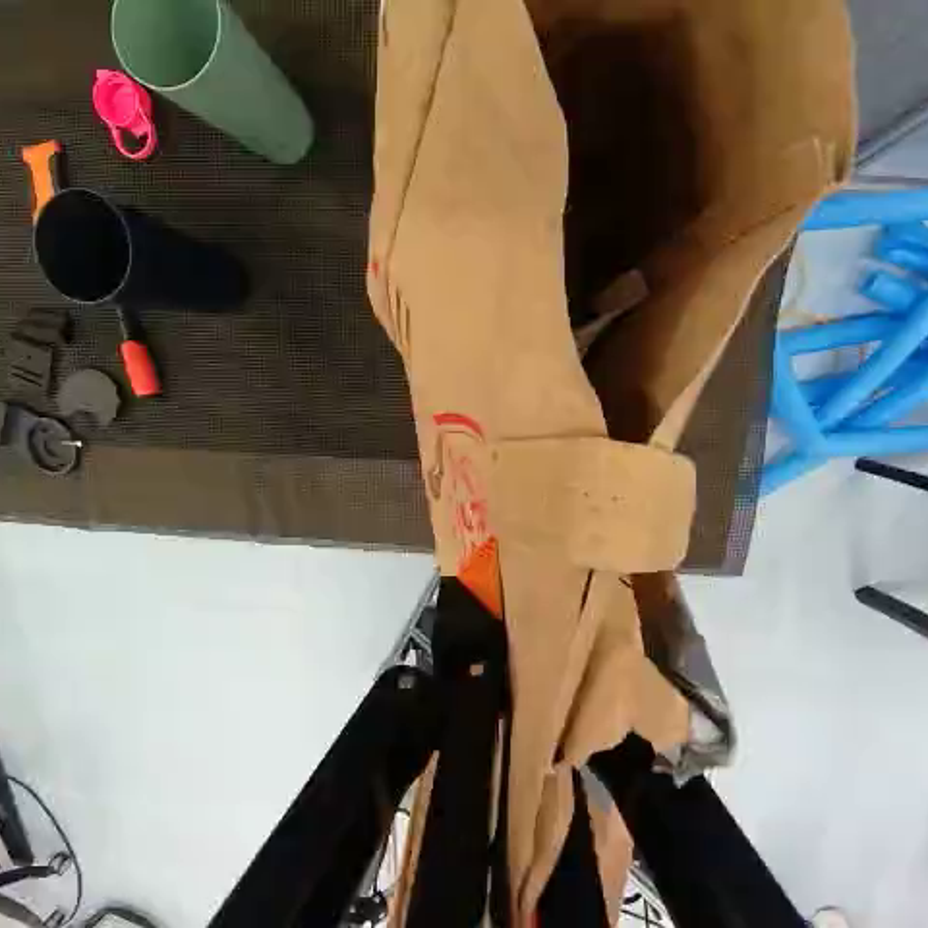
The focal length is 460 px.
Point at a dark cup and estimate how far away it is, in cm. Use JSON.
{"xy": [103, 252], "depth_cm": 40.8}
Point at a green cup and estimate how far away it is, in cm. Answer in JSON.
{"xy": [188, 49], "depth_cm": 36.4}
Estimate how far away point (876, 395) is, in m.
1.002
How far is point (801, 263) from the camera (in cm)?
102.7
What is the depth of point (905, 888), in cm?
145.1
